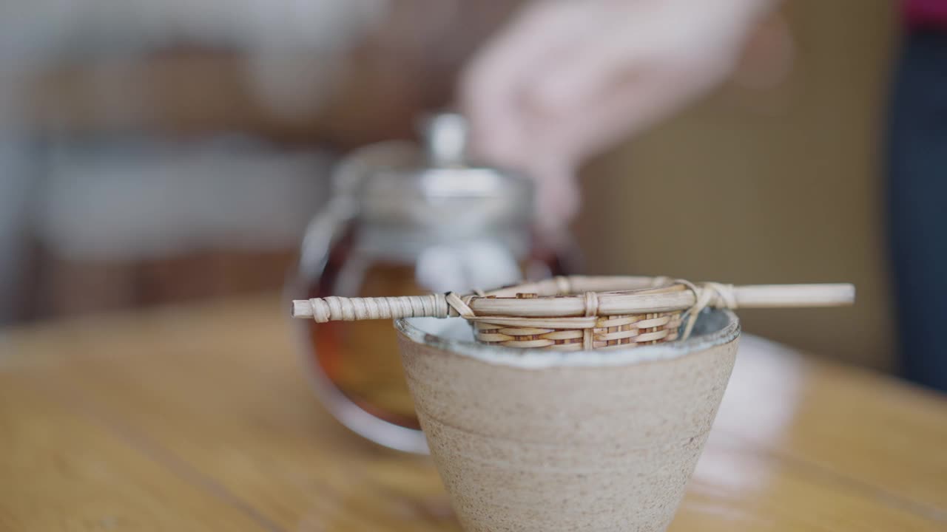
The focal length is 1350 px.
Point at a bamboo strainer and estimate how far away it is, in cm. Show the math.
Position in the image: (581, 309)
Opposite edges: (293, 313), (853, 298)
Size in the image = sqrt((853 - 293)^2 + (313 - 298)^2) = 560 px
Real size: about 15.1 cm
Distance = focal length * real size / size in the image = 1350 * 15.1 / 560 = 36.4 cm
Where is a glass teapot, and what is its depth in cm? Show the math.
Position in the image: (408, 256)
Opposite edges: (331, 411), (464, 122)
Size in the image = sqrt((464 - 331)^2 + (411 - 122)^2) = 318 px
Real size: about 11.4 cm
Distance = focal length * real size / size in the image = 1350 * 11.4 / 318 = 48.4 cm
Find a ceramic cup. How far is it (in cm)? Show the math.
Position in the image: (568, 427)
Opposite edges: (423, 430), (713, 418)
Size in the image = sqrt((713 - 423)^2 + (430 - 418)^2) = 290 px
Real size: about 7.5 cm
Distance = focal length * real size / size in the image = 1350 * 7.5 / 290 = 34.9 cm
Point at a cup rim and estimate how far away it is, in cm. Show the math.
Position in the image: (574, 357)
Opposite edges: (406, 337), (739, 334)
Size in the image = sqrt((739 - 406)^2 + (337 - 334)^2) = 333 px
Real size: about 8.4 cm
Distance = focal length * real size / size in the image = 1350 * 8.4 / 333 = 34.1 cm
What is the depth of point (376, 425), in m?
0.484
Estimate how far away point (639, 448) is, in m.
0.350
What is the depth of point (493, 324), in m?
0.363
